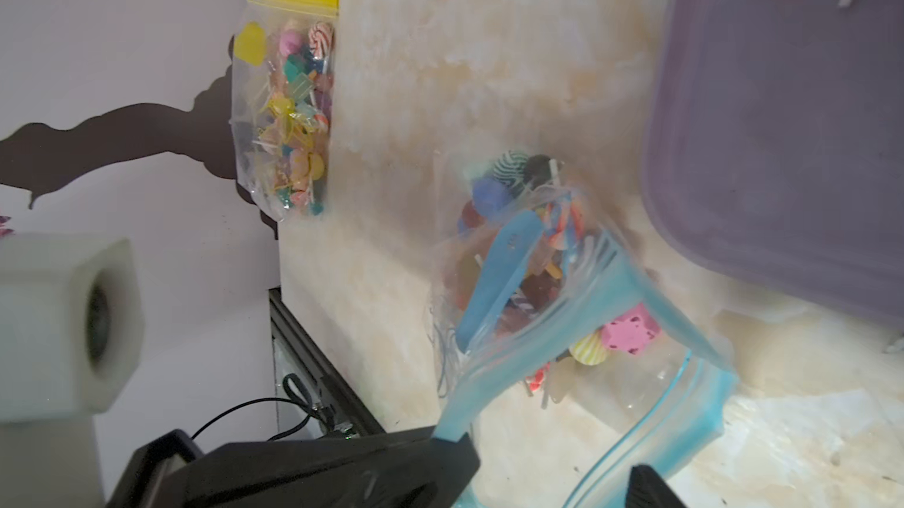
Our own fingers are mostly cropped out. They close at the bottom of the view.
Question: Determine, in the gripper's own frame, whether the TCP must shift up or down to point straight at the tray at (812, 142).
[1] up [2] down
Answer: 1

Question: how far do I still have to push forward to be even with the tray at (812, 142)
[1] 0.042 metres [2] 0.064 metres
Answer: 2

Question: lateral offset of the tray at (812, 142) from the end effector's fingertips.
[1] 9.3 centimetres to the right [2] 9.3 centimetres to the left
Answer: 1

